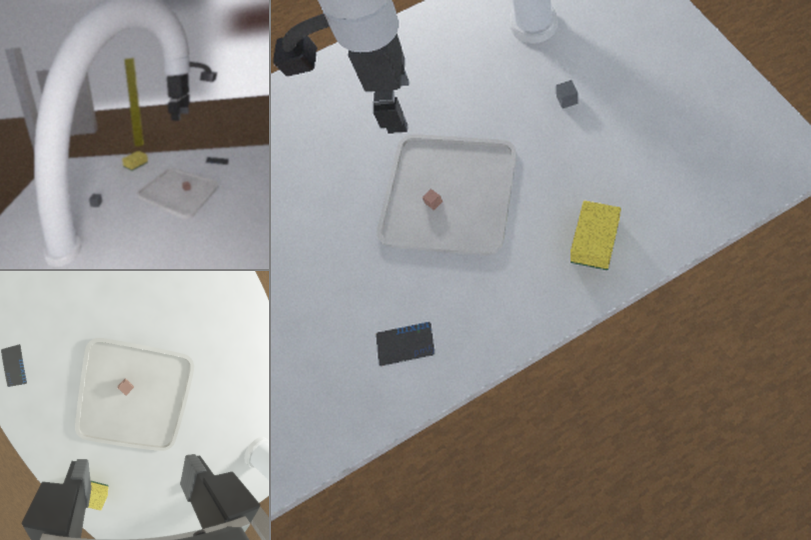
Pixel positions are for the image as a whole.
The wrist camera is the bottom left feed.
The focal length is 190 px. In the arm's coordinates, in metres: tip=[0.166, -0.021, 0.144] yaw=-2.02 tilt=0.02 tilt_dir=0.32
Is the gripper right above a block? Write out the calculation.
Block: pixel (125, 387)
Going straight down, the gripper lands at: (125, 393)
Error right in the picture ≈ 0.000 m
Error up in the picture ≈ 0.011 m
Picture right, in the arm's axes = (cos(yaw), sin(yaw)) = (cos(-2.02), sin(-2.02)) = (-0.434, -0.901)
Picture up, in the arm's axes = (-sin(yaw), cos(yaw)) = (0.901, -0.434)
Move = error right × picture right + error up × picture up = 0.000 × (-0.434, -0.901) + 0.011 × (0.901, -0.434) = (0.010, -0.005) m
Target = tip + move = (0.166, -0.021) + (0.010, -0.005) = (0.176, -0.026) m
Length of the move = √(0.010² + (-0.005)²) = 0.011 m
Lined up (within 0.02 m)? 0.011 < 0.02, so yes
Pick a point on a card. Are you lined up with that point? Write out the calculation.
Card: pixel (13, 366)
Going straight down, the gripper lands at: (125, 393)
Error right in the picture ≈ -0.237 m
Error up in the picture ≈ 0.057 m
Picture right, in the arm's axes = (cos(yaw), sin(yaw)) = (cos(-2.02), sin(-2.02)) = (-0.434, -0.901)
Picture up, in the arm's axes = (-sin(yaw), cos(yaw)) = (0.901, -0.434)
Move = error right × picture right + error up × picture up = -0.237 × (-0.434, -0.901) + 0.057 × (0.901, -0.434) = (0.154, 0.189) m
Target = tip + move = (0.166, -0.021) + (0.154, 0.189) = (0.320, 0.168) m
Length of the move = √(0.154² + 0.189²) = 0.244 m
Lined up (within 0.02 m)? 0.244 ≥ 0.02, so no
